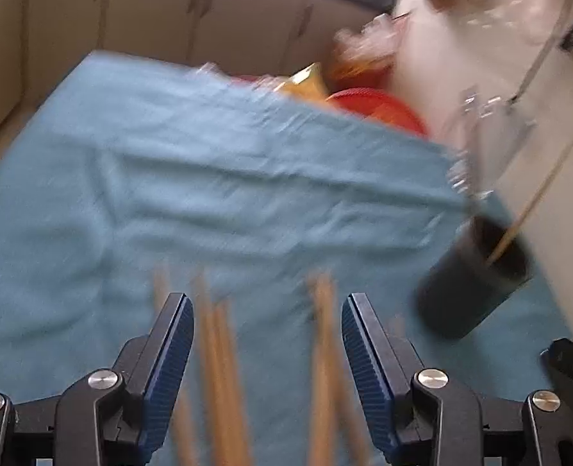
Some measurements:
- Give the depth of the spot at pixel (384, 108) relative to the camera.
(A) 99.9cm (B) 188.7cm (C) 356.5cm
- (A)
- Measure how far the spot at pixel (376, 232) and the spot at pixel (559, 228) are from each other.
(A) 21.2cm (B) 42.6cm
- (B)
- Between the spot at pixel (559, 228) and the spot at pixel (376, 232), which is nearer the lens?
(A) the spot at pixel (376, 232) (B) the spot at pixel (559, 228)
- (A)
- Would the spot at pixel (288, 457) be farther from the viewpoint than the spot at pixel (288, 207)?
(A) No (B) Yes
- (A)
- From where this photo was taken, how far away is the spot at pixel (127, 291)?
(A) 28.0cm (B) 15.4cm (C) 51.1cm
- (A)
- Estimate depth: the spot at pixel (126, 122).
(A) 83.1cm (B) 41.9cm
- (B)
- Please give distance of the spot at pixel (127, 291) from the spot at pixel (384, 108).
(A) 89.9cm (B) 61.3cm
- (A)
